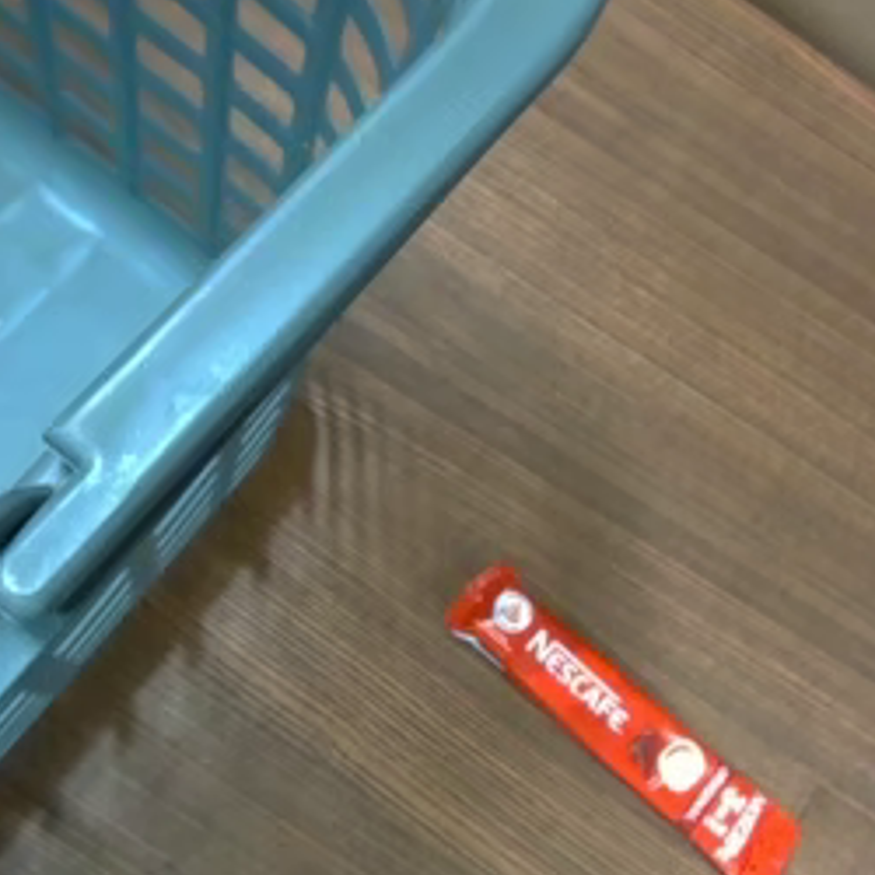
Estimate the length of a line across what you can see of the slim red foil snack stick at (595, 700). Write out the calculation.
Real size ≈ 15.5 cm
Edge pixels: (471, 589), (782, 866)
Size in the image = √((782 - 471)² + (866 - 589)²) = 416 px
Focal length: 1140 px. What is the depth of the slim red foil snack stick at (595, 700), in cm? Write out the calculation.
Depth = focal length × real size / size in the image = 1140 × 15.5 / 416 = 42.5 cm
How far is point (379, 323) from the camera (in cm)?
45.8
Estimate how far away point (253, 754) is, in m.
0.408
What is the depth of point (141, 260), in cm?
42.5
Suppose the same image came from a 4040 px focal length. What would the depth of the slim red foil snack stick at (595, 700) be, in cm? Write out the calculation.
Depth = focal length × real size / size in the image = 4040 × 15.5 / 416 = 150.5 cm
